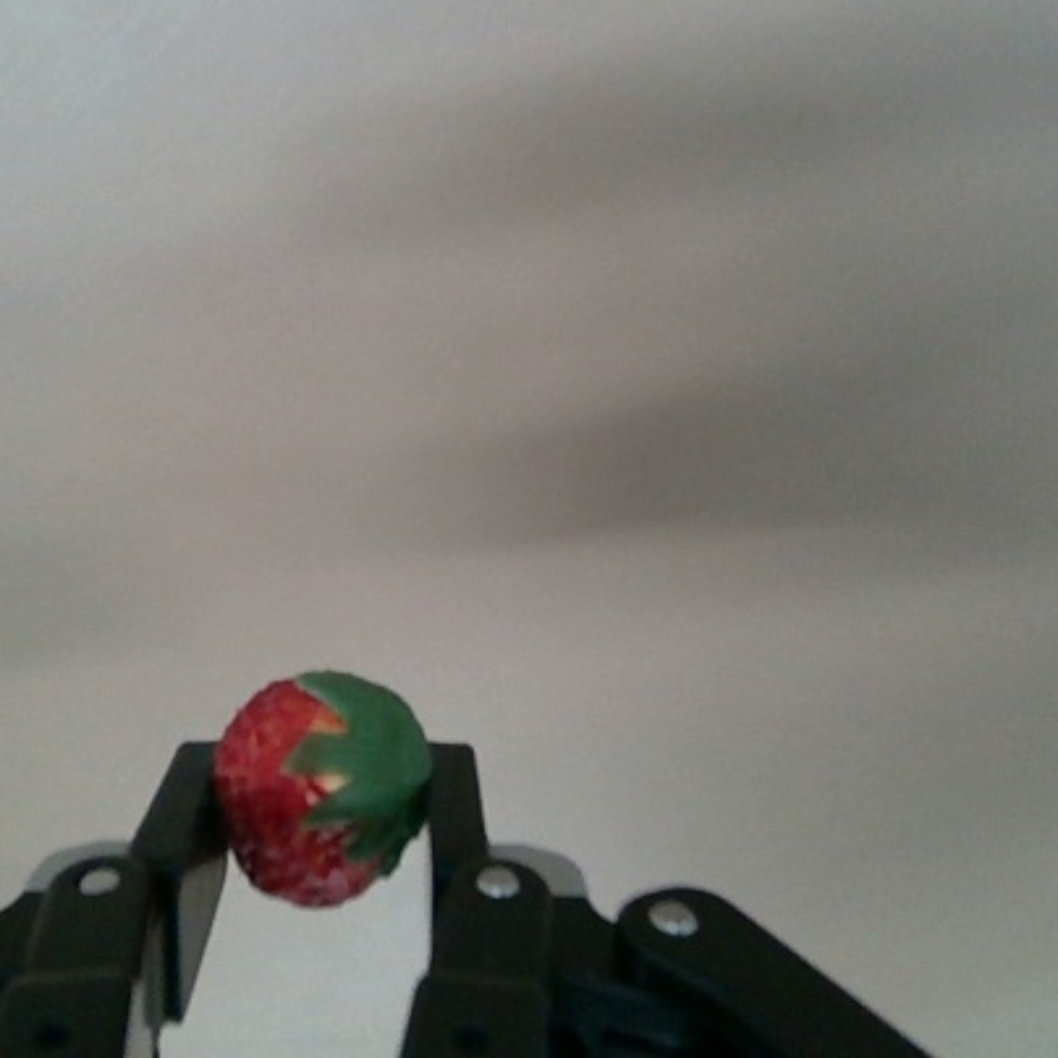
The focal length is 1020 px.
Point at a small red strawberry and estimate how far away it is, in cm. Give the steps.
Location: (323, 763)
Edge pixels: (296, 679), (356, 893)
Size in the image = sqrt((356 - 296)^2 + (893 - 679)^2) = 222 px
Actual size ≈ 3.1 cm
Depth = focal length * actual size / size in the image = 1020 * 3.1 / 222 = 14.2 cm
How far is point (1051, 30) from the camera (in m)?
0.23
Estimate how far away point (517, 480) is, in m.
0.29
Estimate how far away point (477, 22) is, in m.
0.24
